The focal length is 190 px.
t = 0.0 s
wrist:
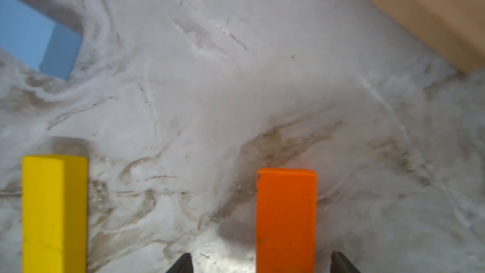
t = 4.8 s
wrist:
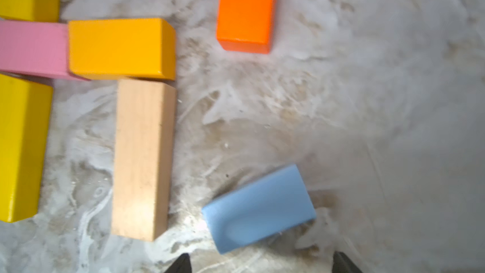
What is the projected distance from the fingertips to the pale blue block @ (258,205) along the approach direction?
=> Around 2 centimeters to go.
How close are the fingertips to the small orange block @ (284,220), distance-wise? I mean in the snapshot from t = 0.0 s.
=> The small orange block @ (284,220) is 2 centimeters away.
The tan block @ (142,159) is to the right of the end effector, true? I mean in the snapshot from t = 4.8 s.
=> no
